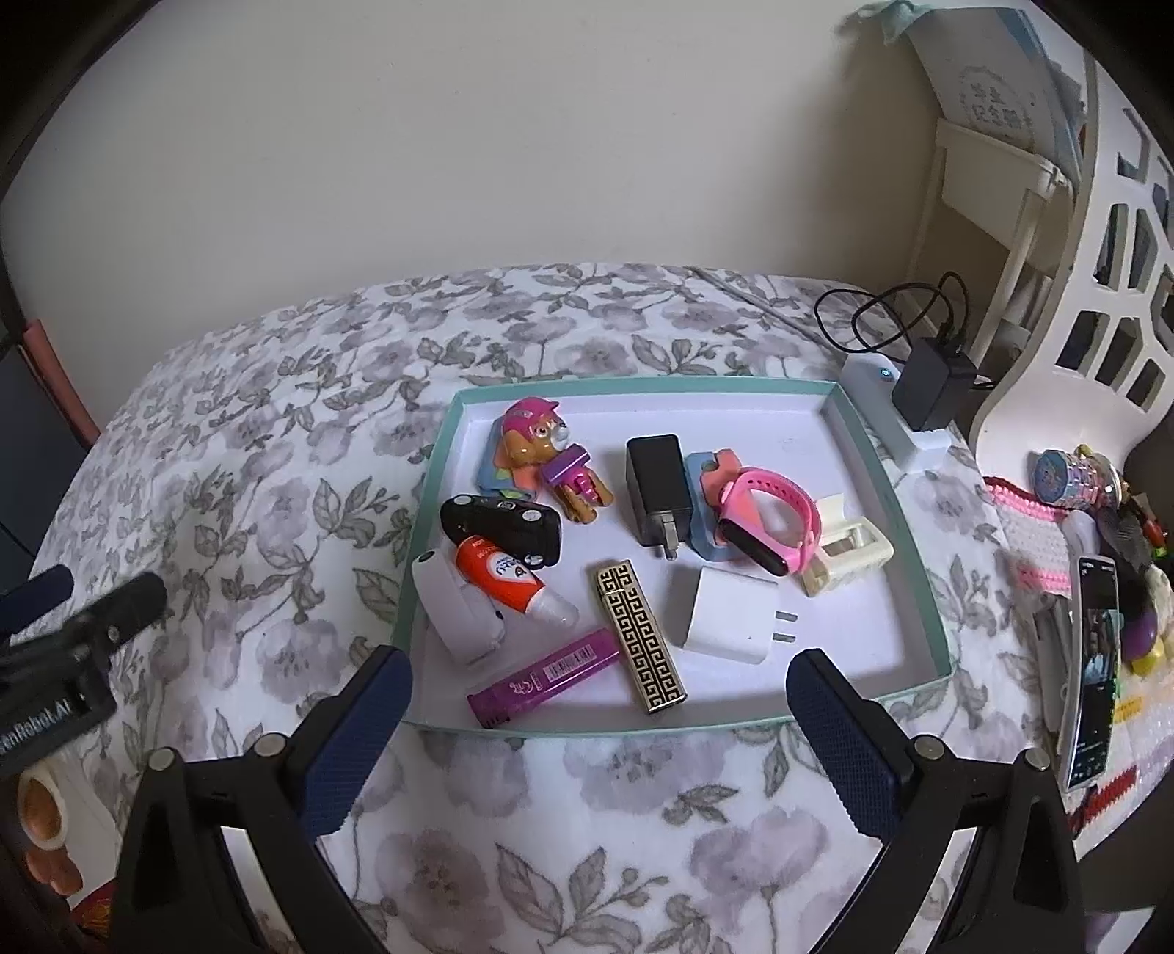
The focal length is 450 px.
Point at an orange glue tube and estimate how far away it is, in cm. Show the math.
Position in the image: (483, 561)
Edge pixels: (458, 545), (572, 628)
Span in the image = sqrt((572 - 458)^2 + (628 - 545)^2) = 141 px
Physical span ≈ 7.6 cm
Depth = focal length * physical span / span in the image = 450 * 7.6 / 141 = 24.3 cm
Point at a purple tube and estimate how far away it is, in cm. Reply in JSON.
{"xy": [511, 697], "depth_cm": 20.6}
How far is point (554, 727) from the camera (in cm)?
20.7
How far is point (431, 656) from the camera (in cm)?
23.0
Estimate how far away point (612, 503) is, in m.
0.282
